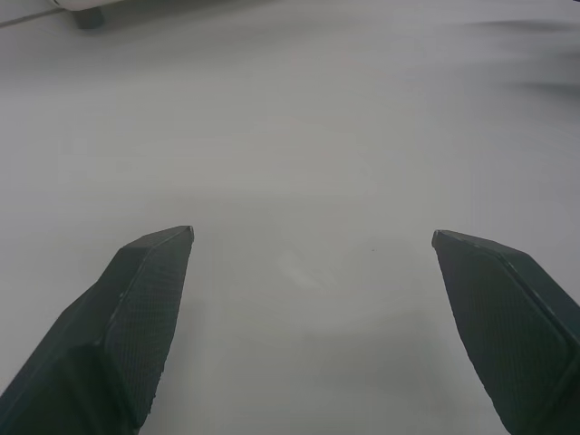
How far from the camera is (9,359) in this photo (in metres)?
0.095

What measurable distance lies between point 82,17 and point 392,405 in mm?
271

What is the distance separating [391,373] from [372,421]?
0.042 ft

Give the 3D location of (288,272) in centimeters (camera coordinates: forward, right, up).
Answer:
(11.8, 0.0, -1.8)

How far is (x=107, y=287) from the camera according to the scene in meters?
0.065

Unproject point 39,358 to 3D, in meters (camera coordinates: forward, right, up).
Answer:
(0.056, -0.040, -0.022)

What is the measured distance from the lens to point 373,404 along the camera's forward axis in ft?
0.272

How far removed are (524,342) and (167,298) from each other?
0.072 m

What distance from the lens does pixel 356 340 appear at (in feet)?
0.329

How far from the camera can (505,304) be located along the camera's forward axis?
0.227 feet

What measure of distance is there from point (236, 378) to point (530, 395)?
0.065 metres

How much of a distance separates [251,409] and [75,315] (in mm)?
49

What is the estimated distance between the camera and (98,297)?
0.063 metres

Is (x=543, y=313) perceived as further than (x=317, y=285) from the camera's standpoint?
No

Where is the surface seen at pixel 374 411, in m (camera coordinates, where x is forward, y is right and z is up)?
(0.081, 0.019, -0.044)

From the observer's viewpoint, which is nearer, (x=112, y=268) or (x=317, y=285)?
(x=112, y=268)

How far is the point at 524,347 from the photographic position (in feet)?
0.211

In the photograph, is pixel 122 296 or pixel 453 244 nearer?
pixel 122 296

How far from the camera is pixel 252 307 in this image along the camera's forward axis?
10.9cm

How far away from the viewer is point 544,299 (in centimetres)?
6.3
